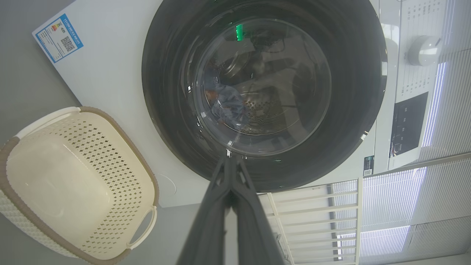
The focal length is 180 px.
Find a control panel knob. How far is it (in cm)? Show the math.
Position in the image: (423, 49)
Opposite edges: (421, 66), (424, 35)
Span in pixels = √((424 - 421)² + (66 - 35)²) = 31 px
True span ≈ 5.5 cm
Distance = focal length · true span / span in pixels = 180 · 5.5 / 31 = 31.9 cm
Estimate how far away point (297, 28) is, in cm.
32.5
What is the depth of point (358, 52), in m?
0.303
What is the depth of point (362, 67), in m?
0.313
